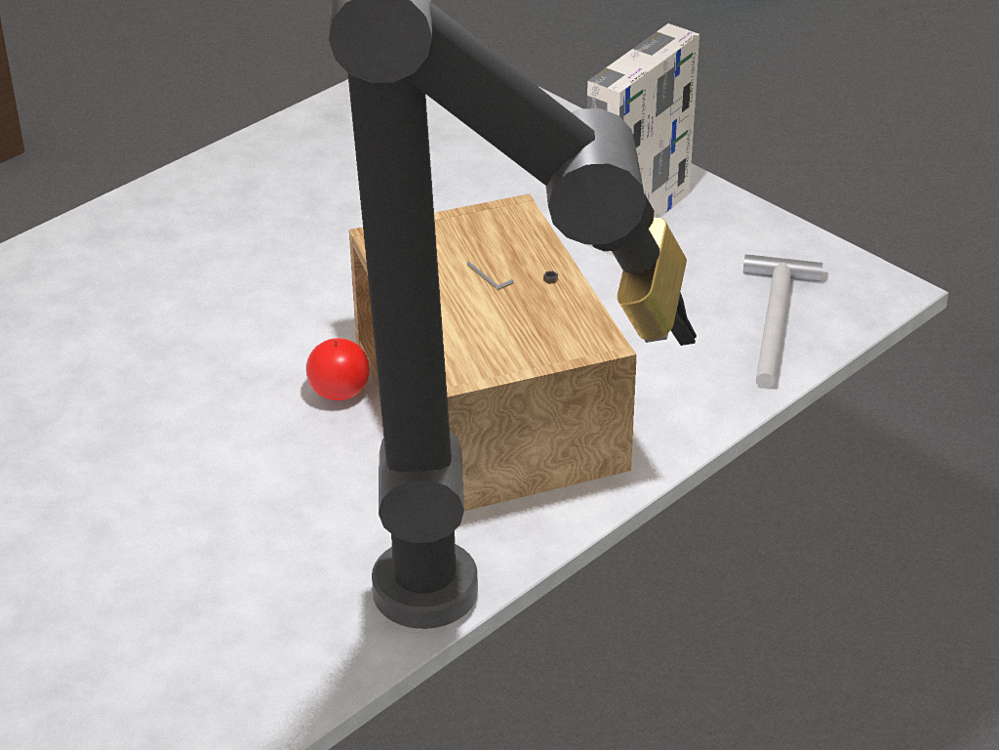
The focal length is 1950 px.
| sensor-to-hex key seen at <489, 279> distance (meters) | 2.45 |
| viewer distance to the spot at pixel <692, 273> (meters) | 2.79 |
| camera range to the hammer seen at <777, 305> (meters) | 2.69 |
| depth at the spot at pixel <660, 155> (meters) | 2.83 |
